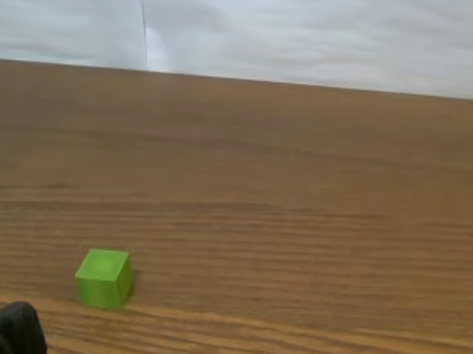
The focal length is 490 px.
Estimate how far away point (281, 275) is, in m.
0.349
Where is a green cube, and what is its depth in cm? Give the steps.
Pixel: (104, 275)
Endpoints: (75, 279), (132, 279)
Apparent span = 132 − 75 = 57 px
Actual span ≈ 3.5 cm
Distance from the camera = focal length × actual span ÷ apparent span = 490 × 3.5 ÷ 57 = 30.1 cm
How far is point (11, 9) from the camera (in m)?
0.616
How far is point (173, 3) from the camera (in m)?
0.591
